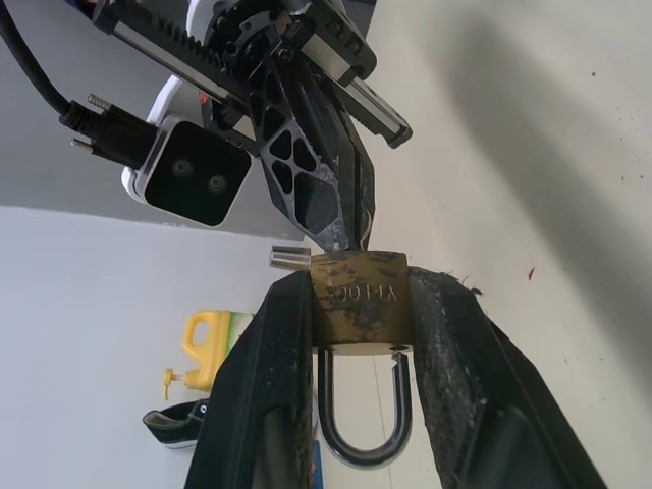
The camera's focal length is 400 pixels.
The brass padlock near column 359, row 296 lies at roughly 9.0 cm from the camera.
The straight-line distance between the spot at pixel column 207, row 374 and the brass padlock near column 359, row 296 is 55.7 cm.
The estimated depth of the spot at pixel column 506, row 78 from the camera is 24.0 cm.
